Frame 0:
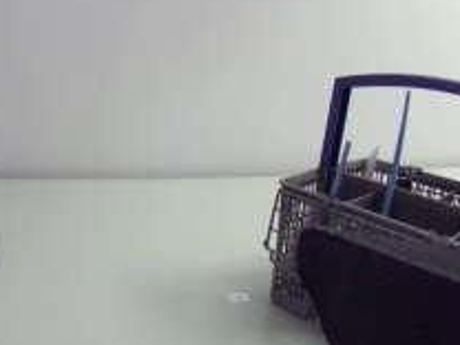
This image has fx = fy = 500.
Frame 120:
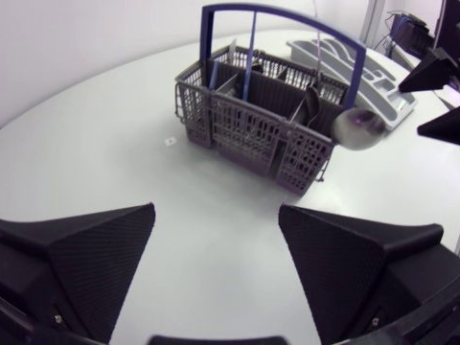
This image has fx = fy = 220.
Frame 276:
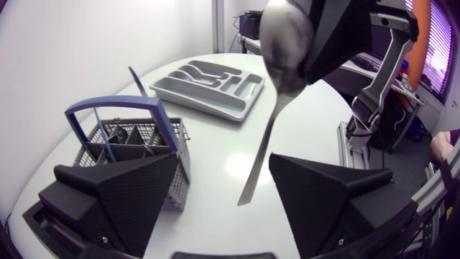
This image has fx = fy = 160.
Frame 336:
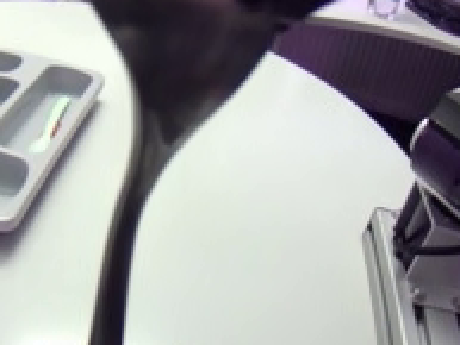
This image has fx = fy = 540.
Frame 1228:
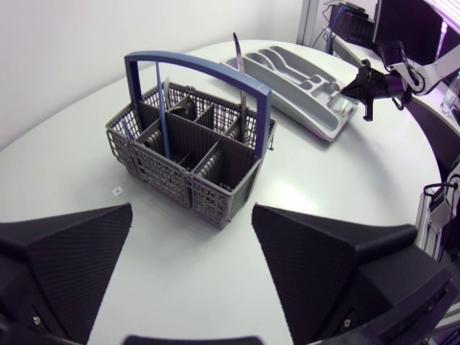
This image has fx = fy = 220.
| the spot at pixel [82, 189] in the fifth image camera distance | 34.0 centimetres |
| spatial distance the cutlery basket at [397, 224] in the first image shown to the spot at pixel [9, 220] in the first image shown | 47.1 centimetres |
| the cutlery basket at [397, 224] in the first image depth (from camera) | 34.9 centimetres |
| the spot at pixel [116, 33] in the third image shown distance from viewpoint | 53.9 centimetres |
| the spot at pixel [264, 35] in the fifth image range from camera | 98.3 centimetres |
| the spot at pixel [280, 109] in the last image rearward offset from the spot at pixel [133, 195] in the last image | 15.9 centimetres |
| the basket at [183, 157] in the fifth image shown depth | 34.5 centimetres |
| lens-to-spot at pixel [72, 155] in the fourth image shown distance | 52.2 centimetres |
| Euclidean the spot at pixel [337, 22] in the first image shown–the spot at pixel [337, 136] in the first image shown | 43.6 centimetres |
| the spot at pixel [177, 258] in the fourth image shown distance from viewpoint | 43.3 centimetres |
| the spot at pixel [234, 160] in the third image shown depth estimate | 37.3 centimetres |
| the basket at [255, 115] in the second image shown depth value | 23.3 centimetres |
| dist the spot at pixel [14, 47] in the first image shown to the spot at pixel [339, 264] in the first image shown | 73.3 centimetres |
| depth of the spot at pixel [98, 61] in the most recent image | 48.9 centimetres |
